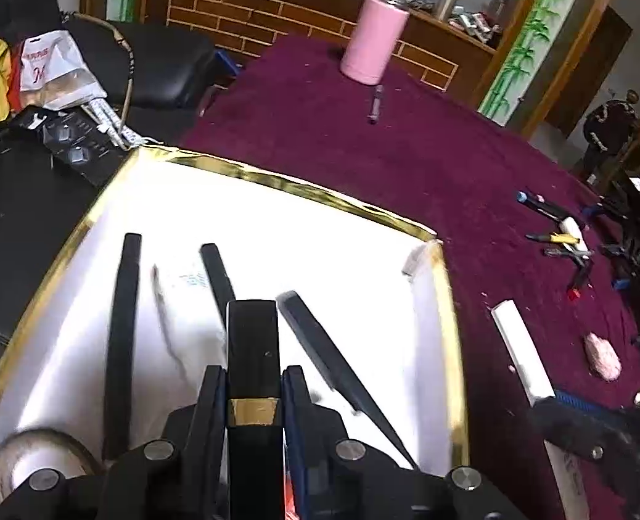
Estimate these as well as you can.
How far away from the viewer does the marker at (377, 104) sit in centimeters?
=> 50.6 centimeters
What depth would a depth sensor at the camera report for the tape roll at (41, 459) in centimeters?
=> 11.6 centimeters
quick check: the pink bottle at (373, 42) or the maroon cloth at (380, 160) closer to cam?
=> the maroon cloth
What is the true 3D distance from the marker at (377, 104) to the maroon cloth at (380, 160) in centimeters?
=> 14.4 centimeters
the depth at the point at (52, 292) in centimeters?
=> 15.1 centimeters
